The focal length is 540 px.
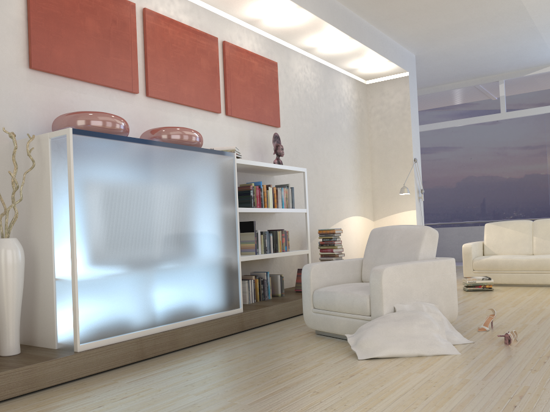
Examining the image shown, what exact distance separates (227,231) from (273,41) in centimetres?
303

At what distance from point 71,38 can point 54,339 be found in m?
2.28

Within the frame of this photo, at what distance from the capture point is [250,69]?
6.13 meters

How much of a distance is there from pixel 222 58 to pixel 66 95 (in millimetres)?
2058

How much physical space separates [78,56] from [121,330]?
2154mm

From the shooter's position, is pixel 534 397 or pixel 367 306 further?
pixel 367 306

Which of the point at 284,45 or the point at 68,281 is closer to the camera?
the point at 68,281

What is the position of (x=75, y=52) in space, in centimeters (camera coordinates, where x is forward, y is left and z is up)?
(421, 154, 120)

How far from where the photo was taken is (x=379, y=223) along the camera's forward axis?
8680 millimetres

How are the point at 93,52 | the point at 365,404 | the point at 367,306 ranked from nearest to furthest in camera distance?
the point at 365,404, the point at 367,306, the point at 93,52

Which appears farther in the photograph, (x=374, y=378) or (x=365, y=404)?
(x=374, y=378)

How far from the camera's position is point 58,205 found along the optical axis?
135 inches

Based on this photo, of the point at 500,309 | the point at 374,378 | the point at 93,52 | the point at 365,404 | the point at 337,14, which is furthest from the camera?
the point at 337,14

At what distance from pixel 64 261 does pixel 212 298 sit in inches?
52.3

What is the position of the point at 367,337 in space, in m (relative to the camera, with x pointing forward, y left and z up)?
(3.57, -0.61, -0.87)

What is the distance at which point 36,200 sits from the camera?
3564mm

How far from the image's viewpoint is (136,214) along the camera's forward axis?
12.4 feet

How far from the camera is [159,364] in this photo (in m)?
3.60

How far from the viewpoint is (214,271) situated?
14.5 feet

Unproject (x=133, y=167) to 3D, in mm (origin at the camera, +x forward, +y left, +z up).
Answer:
(3777, 988, 270)

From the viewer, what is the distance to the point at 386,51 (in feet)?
25.4

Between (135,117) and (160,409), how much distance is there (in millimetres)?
2801

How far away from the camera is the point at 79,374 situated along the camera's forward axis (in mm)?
3269
